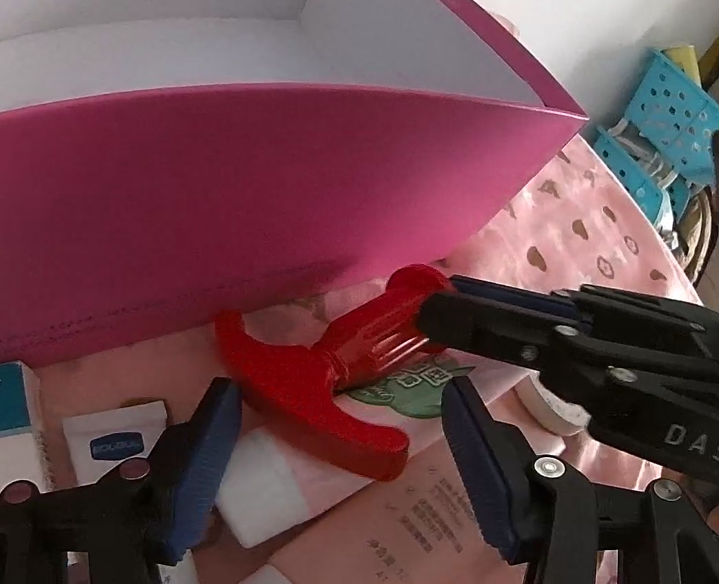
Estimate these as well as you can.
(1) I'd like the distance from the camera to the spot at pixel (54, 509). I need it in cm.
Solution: The spot at pixel (54, 509) appears at a camera distance of 5.9 centimetres.
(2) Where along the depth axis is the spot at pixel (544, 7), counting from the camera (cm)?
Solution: The spot at pixel (544, 7) has a depth from the camera of 41.5 centimetres.
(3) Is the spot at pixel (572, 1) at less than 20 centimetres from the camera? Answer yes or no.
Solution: no
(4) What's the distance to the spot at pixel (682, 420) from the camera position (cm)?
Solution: The distance from the camera to the spot at pixel (682, 420) is 7.6 centimetres.
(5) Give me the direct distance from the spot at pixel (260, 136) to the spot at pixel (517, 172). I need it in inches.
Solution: The direct distance between the spot at pixel (260, 136) and the spot at pixel (517, 172) works out to 4.5 inches.
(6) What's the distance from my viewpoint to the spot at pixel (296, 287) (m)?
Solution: The spot at pixel (296, 287) has a depth from the camera of 0.161 metres.
